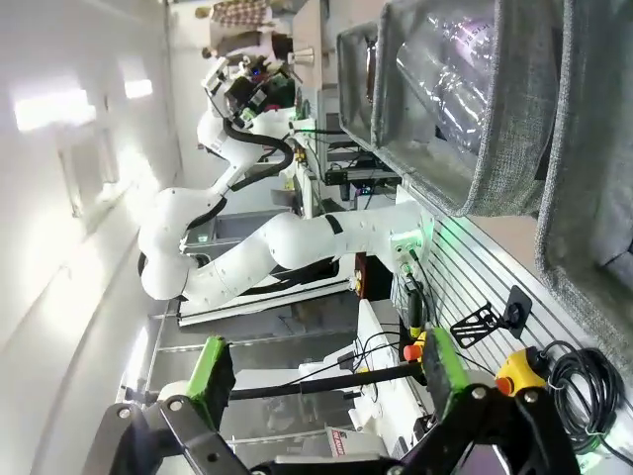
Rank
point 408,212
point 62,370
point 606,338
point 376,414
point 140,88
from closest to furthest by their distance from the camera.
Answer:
point 606,338 < point 408,212 < point 376,414 < point 62,370 < point 140,88

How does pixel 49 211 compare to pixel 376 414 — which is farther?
pixel 49 211

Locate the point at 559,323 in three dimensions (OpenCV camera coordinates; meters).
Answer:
(0.367, 0.119, 0.446)

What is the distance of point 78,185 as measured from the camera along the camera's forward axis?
7.686 feet

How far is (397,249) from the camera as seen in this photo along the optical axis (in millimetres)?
882

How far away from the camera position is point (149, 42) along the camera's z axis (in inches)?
160.41

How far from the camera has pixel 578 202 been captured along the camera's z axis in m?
0.211

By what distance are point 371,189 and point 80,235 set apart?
219.4 cm

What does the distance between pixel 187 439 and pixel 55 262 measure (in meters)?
2.549

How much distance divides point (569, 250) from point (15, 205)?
237.9cm

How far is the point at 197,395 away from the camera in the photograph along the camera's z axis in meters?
0.102

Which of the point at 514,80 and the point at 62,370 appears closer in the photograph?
the point at 514,80

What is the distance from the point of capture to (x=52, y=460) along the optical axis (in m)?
1.400

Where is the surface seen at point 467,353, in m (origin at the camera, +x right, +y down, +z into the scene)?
(0.332, 0.241, 0.719)

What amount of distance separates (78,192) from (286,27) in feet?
11.886

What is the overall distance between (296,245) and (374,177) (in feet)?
5.173

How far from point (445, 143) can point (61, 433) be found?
247.7cm

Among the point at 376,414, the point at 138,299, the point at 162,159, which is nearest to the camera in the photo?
the point at 376,414

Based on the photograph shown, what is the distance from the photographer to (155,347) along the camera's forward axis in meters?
3.369

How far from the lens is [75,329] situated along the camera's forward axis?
6.818 feet

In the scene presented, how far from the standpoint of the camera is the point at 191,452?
7.6cm

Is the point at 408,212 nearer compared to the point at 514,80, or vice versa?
the point at 514,80

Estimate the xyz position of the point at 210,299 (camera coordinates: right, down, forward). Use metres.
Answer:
(-0.263, 0.135, 0.848)
